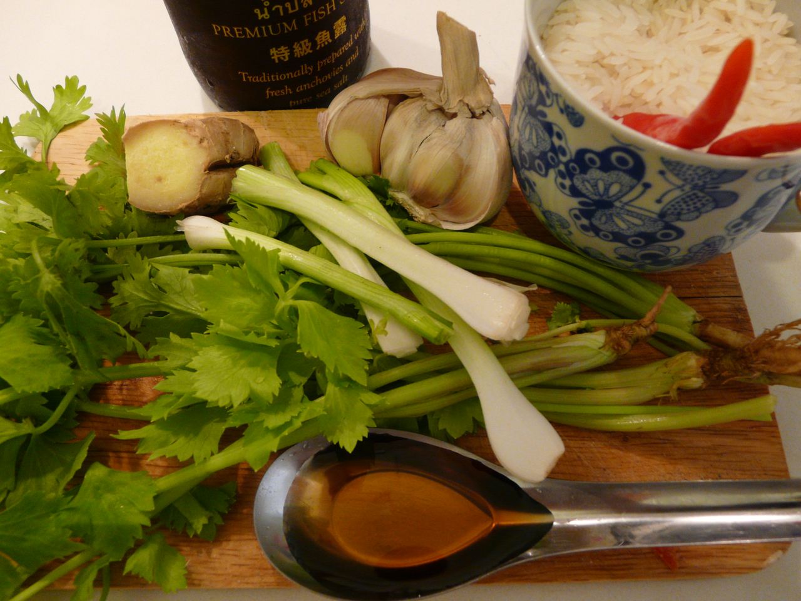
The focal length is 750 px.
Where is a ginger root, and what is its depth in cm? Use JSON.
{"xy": [185, 163], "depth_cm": 24.0}
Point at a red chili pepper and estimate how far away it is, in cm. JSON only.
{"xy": [706, 110], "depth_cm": 17.5}
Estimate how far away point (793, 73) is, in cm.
21.0
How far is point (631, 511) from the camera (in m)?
0.210
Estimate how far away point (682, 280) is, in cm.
25.1
